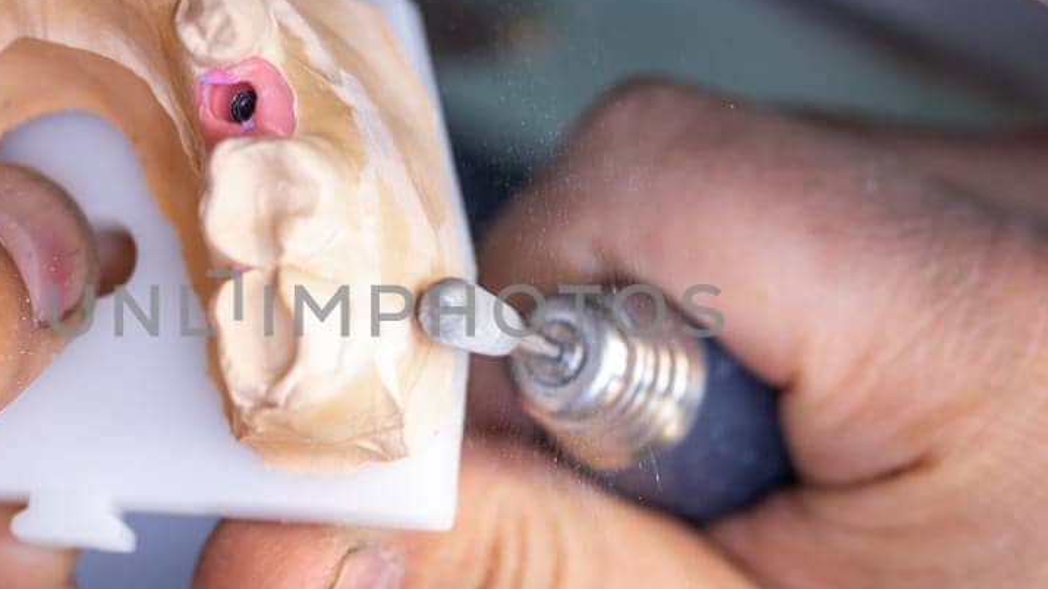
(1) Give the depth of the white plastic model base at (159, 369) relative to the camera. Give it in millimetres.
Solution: 187 mm
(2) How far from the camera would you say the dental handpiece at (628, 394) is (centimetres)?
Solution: 18.6 cm
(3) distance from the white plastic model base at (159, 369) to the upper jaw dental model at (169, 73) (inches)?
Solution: 1.0 in
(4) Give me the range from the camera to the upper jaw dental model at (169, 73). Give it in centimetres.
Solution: 18.1 cm
